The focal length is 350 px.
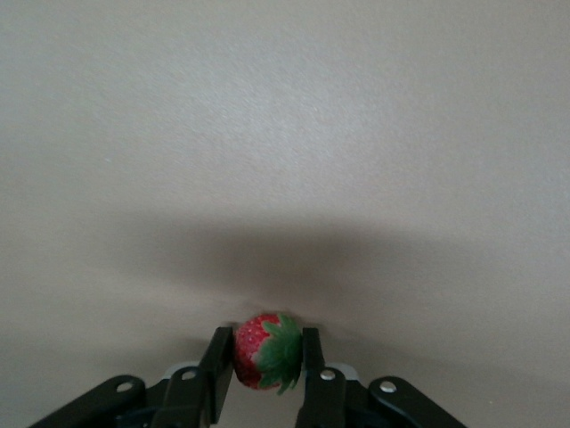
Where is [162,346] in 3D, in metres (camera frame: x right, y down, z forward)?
(-0.061, 0.062, 0.167)

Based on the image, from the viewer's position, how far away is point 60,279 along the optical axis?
0.164 meters

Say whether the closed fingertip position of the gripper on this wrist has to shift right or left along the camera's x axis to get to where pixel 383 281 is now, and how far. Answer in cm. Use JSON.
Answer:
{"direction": "right", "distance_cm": 5.5}

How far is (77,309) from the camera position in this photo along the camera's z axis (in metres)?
0.166

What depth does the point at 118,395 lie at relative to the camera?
0.342ft

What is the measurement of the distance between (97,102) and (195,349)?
12.4 centimetres

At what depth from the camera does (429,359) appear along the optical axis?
16.6cm

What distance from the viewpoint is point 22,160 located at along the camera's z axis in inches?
6.26

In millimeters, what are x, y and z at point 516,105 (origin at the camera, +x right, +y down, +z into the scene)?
(103, -51, 154)

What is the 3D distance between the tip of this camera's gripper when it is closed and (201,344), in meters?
0.031

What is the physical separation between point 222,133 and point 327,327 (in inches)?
4.07

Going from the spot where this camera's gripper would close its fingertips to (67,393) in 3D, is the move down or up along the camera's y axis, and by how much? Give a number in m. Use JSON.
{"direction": "down", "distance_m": 0.025}

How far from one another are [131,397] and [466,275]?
0.481ft

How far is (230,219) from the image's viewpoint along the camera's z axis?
0.527 feet

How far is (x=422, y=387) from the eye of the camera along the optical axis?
0.167 m

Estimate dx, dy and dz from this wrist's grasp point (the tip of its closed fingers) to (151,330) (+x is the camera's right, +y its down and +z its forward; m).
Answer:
(-0.055, -0.008, 0.002)

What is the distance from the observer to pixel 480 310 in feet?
0.536

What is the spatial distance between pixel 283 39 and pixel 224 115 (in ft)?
0.139

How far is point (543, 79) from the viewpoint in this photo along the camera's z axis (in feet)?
0.502

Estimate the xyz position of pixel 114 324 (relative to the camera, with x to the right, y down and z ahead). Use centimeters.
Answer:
(-8.4, 5.1, 16.6)

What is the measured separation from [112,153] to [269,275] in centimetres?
9.2

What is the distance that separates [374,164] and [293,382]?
0.337ft
